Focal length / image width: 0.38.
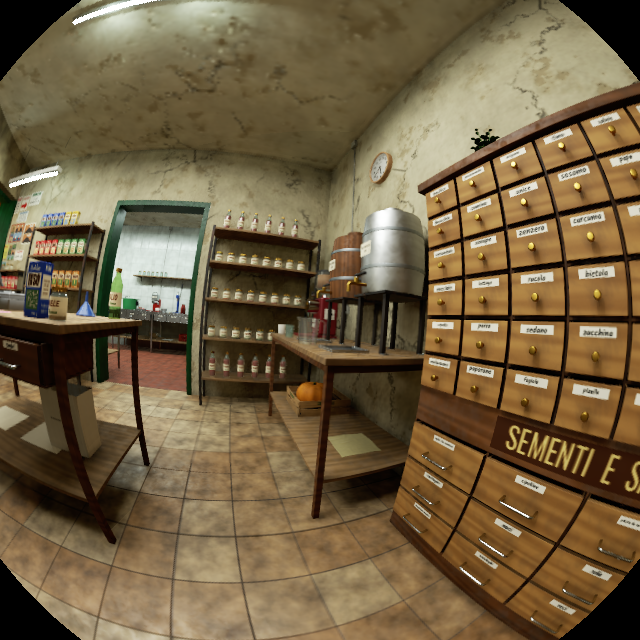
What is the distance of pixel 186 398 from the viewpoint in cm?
221.1

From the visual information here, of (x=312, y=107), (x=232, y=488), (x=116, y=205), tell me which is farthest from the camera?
(x=116, y=205)

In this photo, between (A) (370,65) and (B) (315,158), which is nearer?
(A) (370,65)

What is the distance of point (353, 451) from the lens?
1.145 m

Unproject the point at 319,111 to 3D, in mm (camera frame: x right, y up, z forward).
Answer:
(-5, 2062, 1750)

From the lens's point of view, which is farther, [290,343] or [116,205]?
[116,205]

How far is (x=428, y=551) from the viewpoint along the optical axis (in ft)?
1.851

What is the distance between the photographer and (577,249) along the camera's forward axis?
0.307m

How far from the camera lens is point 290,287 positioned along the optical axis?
2729 millimetres

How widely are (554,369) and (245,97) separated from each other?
110.78 inches

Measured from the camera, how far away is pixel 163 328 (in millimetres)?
4876

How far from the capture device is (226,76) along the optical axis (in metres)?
1.207

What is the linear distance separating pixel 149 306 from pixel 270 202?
4215 millimetres

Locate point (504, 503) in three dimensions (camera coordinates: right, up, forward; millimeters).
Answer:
(484, -481, 363)

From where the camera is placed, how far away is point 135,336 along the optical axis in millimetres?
983

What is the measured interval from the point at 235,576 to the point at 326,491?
0.714m

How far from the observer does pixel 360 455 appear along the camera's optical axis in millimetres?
1104

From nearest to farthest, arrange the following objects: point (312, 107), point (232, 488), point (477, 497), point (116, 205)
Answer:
1. point (477, 497)
2. point (232, 488)
3. point (312, 107)
4. point (116, 205)

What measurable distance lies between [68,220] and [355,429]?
3693 mm

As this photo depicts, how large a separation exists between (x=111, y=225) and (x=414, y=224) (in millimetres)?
3140

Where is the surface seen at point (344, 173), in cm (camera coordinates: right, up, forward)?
(28.8, 172.3, 245.9)

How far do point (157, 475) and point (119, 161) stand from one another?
356.0 cm

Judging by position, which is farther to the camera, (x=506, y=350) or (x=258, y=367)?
(x=258, y=367)
